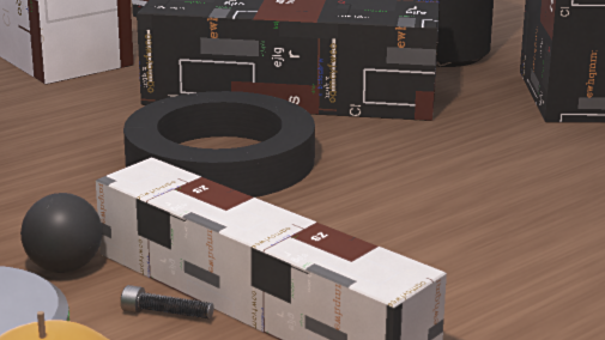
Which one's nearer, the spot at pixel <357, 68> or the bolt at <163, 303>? bolt at <163, 303>
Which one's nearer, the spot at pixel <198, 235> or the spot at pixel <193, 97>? spot at pixel <198, 235>
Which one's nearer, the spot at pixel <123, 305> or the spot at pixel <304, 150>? spot at pixel <123, 305>
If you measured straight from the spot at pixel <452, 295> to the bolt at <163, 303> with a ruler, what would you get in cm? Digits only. 14.1
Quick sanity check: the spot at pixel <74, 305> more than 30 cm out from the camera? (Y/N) Y.
